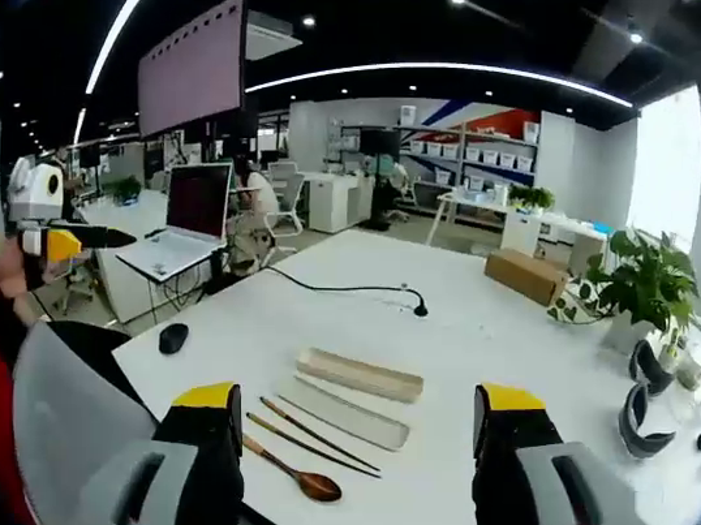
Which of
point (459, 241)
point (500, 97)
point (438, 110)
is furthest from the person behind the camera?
point (438, 110)

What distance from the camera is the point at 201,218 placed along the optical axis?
786mm

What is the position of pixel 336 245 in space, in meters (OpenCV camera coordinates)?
(-0.058, -0.072, 1.166)

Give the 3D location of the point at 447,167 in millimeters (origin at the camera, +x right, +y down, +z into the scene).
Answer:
(2043, -2010, 5324)

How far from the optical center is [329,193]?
388.6cm

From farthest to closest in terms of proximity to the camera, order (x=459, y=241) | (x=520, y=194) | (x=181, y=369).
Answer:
(x=459, y=241) → (x=520, y=194) → (x=181, y=369)

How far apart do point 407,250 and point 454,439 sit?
87.7 cm

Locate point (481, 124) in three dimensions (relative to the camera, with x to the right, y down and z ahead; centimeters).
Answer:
(275.6, -292.4, 482.4)

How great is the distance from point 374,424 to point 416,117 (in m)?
6.48

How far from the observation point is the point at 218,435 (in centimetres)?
6.5

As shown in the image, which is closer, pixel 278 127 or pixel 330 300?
pixel 330 300

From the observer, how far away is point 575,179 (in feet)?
12.77

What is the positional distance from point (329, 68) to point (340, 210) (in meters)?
2.70

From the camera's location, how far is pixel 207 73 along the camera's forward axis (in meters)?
0.54

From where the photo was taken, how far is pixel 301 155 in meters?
6.35

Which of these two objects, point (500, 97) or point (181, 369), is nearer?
point (181, 369)

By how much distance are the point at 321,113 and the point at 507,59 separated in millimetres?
4633

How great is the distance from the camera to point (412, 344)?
22.93 inches

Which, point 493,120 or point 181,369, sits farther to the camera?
point 493,120

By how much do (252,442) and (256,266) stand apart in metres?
2.14

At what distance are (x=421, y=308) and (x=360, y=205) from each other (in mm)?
3990

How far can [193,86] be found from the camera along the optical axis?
0.58 m

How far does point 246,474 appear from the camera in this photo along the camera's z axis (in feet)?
0.91
